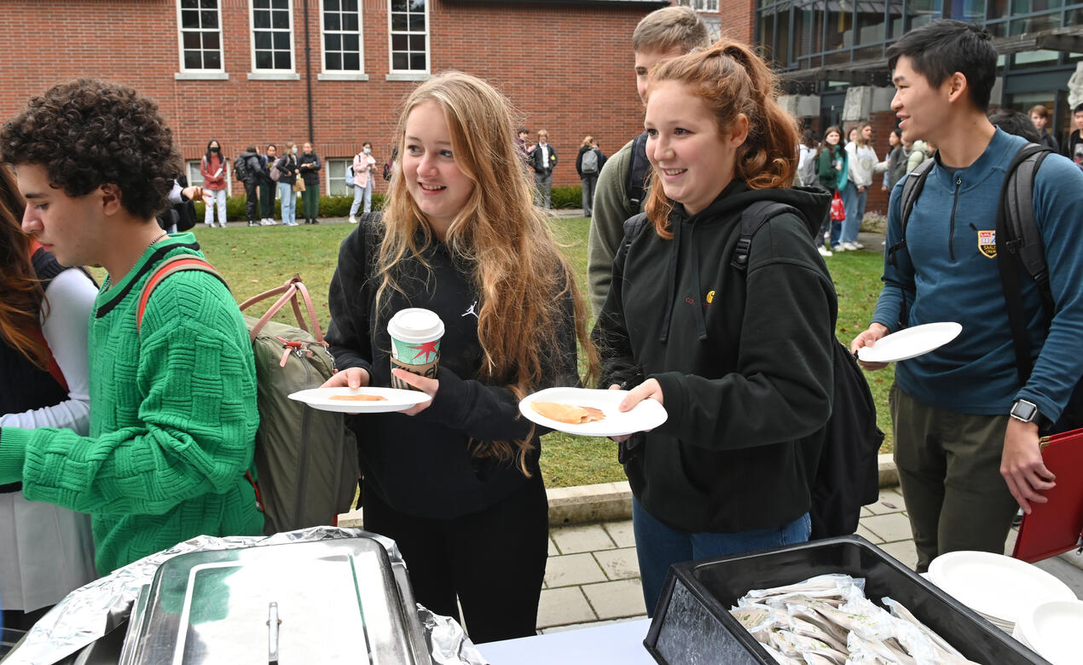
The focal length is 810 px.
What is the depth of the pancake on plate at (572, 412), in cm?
163.3
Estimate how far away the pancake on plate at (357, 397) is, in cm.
175.8
